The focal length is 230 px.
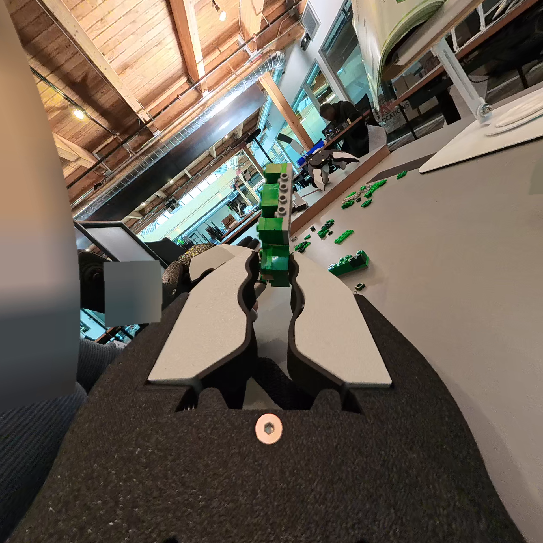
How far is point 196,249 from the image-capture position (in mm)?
221

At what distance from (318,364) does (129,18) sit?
4.515 m

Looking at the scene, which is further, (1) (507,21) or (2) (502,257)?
(1) (507,21)

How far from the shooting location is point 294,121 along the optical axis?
16.169ft

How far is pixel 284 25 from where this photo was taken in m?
4.563

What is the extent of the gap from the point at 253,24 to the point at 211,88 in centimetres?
127.3

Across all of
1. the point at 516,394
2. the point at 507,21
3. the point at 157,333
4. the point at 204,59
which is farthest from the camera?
the point at 204,59

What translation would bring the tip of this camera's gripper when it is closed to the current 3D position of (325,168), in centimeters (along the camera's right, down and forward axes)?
(18.7, -34.4, 64.0)

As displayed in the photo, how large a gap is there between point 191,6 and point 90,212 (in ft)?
11.732

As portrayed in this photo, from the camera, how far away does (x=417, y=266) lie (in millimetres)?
207

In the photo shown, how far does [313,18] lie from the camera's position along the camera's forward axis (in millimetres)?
4350

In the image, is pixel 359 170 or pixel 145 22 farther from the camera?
pixel 145 22

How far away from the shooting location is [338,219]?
1.611 feet

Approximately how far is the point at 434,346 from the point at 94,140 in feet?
18.396

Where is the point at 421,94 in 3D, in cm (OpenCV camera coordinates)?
(108.6, -128.2, 165.1)

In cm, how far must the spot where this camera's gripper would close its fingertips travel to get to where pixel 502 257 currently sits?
16.0

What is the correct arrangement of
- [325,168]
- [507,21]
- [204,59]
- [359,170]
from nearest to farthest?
[359,170] < [325,168] < [507,21] < [204,59]

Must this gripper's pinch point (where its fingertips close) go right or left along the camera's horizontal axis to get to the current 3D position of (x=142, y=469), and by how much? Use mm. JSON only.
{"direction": "left", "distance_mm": 25}

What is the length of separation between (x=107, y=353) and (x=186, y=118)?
17.093ft

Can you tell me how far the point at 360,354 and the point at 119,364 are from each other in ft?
0.235

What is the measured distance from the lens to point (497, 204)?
202 mm

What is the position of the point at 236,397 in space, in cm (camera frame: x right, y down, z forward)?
(-3.6, 12.6, 22.8)

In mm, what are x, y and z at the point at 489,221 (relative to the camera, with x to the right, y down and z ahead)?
(184, -42, 192)

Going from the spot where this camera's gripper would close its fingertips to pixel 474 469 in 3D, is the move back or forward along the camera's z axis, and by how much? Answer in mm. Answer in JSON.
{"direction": "back", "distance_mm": 96}

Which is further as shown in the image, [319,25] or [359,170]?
[319,25]

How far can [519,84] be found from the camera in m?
2.367

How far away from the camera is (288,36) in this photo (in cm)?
461.6
